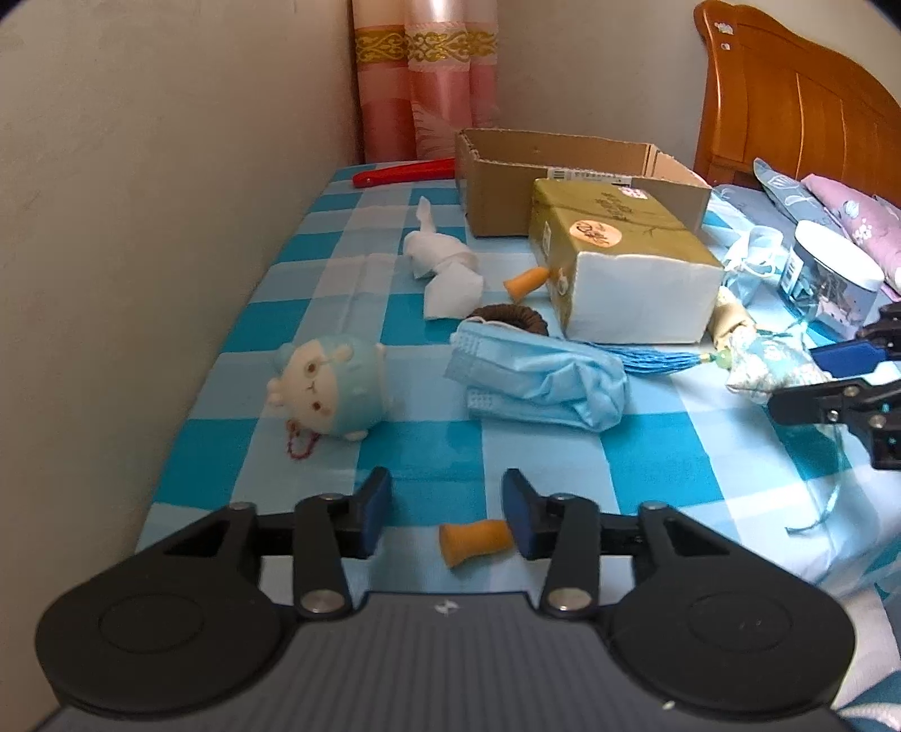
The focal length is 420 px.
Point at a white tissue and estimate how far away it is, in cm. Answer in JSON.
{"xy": [455, 290], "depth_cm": 24.3}
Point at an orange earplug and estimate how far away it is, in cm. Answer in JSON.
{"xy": [461, 542], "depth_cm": 13.9}
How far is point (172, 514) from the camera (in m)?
0.157
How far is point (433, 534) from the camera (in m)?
0.155
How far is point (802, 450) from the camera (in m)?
0.168
